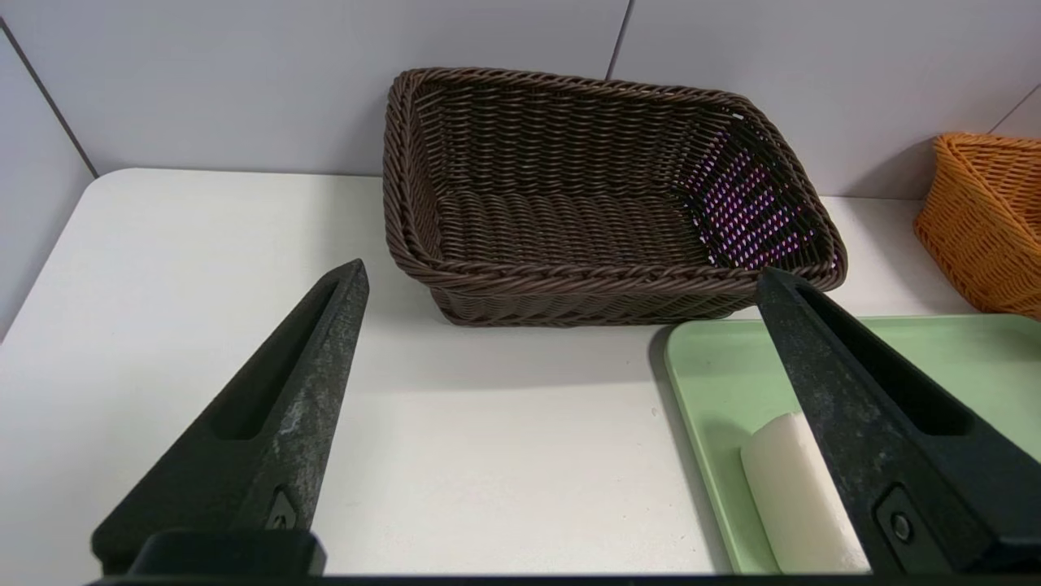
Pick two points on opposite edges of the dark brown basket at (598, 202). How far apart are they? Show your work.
Real size ≈ 18.9 cm
Edges: (615, 81), (615, 324)
Size in the image = 324 − 81 = 243 px
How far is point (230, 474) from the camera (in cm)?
6.8
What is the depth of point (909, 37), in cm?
41.6
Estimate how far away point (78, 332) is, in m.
0.330
